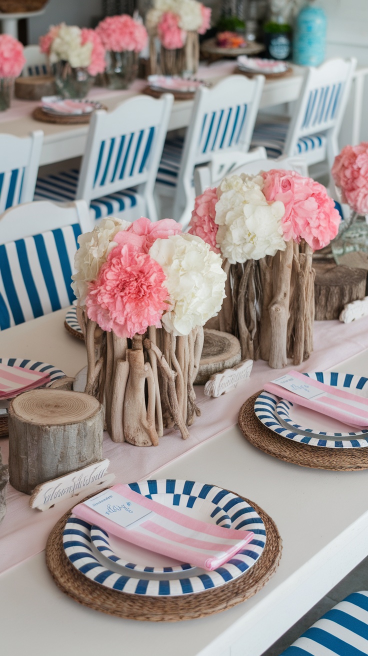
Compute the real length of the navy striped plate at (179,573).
Roughly 0.9 feet
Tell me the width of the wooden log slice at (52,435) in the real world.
Roughly 0.5 feet
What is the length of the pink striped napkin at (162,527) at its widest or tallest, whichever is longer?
Roughly 0.8 feet
